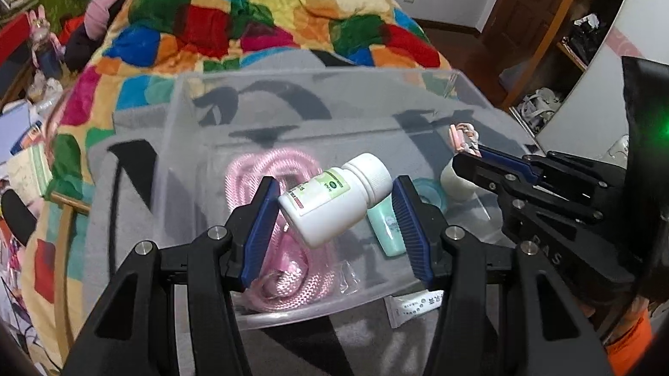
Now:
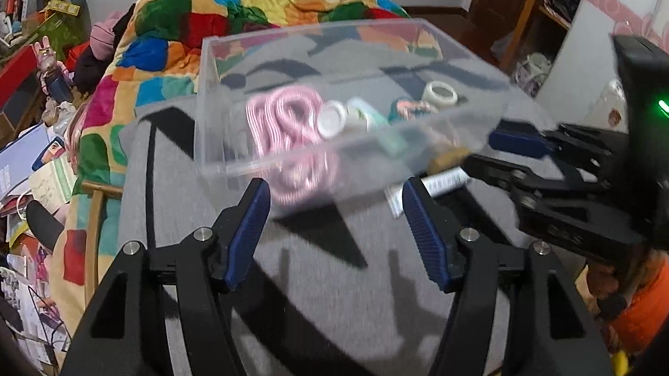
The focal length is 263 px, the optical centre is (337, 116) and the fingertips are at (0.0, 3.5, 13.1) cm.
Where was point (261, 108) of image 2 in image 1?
[246, 176]
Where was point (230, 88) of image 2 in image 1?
[213, 124]
